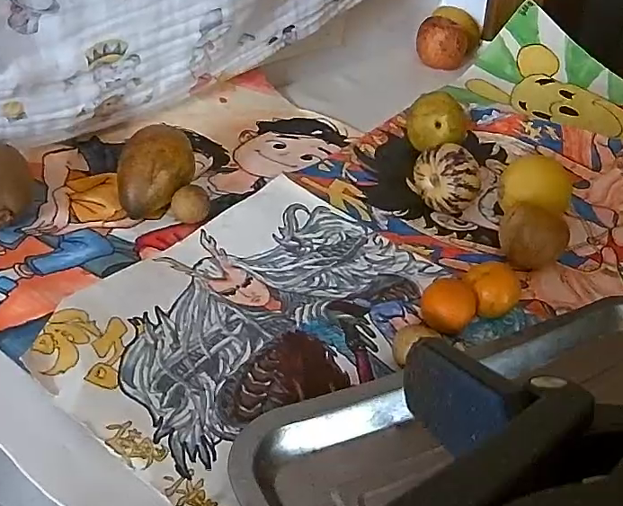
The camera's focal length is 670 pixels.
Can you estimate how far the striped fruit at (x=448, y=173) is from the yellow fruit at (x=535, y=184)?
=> 6.8 cm
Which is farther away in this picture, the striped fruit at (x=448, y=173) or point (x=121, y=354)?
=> the striped fruit at (x=448, y=173)
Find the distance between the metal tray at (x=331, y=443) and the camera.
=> 31.3 cm
